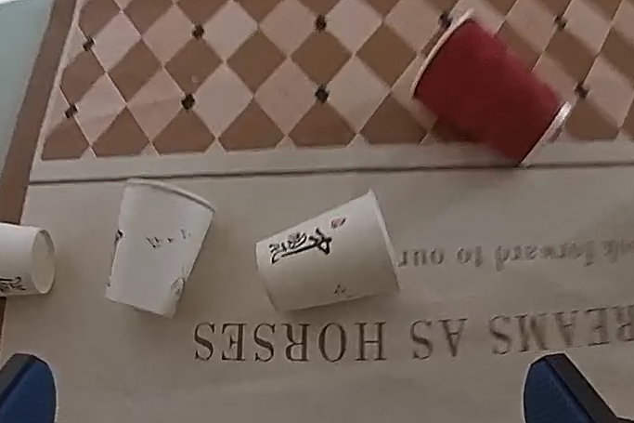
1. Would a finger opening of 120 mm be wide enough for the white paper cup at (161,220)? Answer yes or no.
yes
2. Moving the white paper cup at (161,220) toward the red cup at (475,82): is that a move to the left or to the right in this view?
right
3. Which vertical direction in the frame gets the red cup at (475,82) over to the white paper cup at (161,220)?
down
